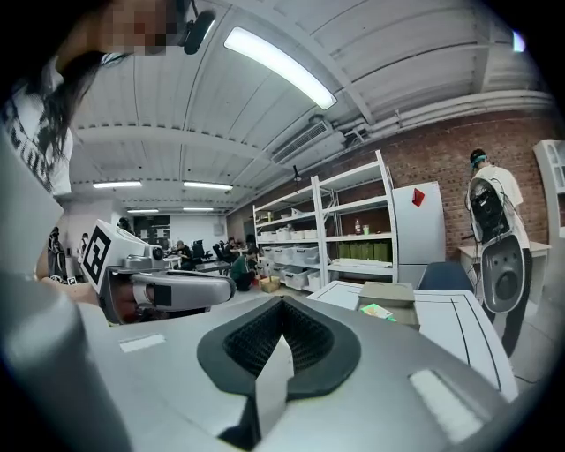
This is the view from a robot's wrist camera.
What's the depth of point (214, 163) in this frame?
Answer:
It's roughly 270.4 centimetres from the lens.
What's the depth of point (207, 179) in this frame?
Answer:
It's roughly 336.4 centimetres from the lens.
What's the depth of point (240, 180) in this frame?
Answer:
It's roughly 382.1 centimetres from the lens.
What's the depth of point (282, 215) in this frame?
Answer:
It's roughly 270.9 centimetres from the lens.
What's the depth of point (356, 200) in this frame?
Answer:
It's roughly 212.2 centimetres from the lens.
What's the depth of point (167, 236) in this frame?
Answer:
It's roughly 487.8 centimetres from the lens.
